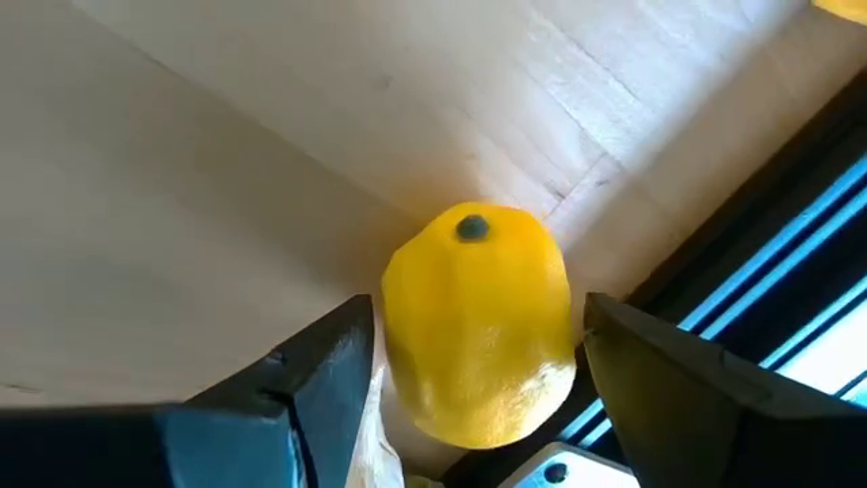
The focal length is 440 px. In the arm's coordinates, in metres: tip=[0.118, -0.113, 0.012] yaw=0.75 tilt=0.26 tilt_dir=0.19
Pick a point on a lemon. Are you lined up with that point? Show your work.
Lemon: at (480, 336)
Spot straight below the gripper: (475, 318)
Gap right in the picture ≈ -0.003 m
Gap up in the picture ≈ 0.006 m (as if seen from straight overhead; perspective puts the point's pixel below the landing spot)
Picture right, in the arm's axes = (cos(yaw), sin(yaw)) = (cos(0.75), sin(0.75)) = (0.732, 0.682)
Picture up, in the arm's axes = (-sin(yaw), cos(yaw)) = (-0.682, 0.732)
Move = gap right · picture right + gap up · picture up = -0.003 · (0.732, 0.682) + 0.006 · (-0.682, 0.732) = (-0.006, 0.002) m
Target = tip + move = (0.118, -0.113) + (-0.006, 0.002) = (0.112, -0.111) m
Length of the move = √((-0.006)² + 0.002²) = 0.006 m
Lined up (within 0.02 m)? 0.006 < 0.02, so yes
